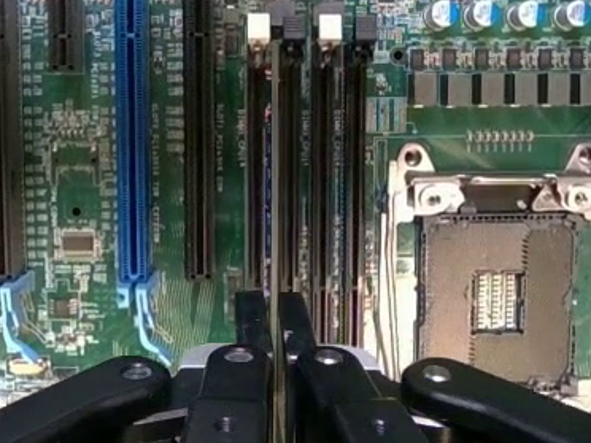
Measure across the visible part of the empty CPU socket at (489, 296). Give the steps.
Actual size ≈ 4.8 cm
Edges: (423, 295), (569, 299)
Apparent size = √((569 - 423)² + (299 - 295)²) = 146 px
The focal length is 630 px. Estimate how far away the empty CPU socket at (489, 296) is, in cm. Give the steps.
Depth = focal length · actual size / apparent size = 630 · 4.8 / 146 = 20.7 cm
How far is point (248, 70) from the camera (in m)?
0.194
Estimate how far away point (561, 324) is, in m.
0.201
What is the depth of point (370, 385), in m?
0.100
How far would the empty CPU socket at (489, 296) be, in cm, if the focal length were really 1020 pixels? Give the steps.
Depth = focal length · actual size / apparent size = 1020 · 4.8 / 146 = 33.5 cm
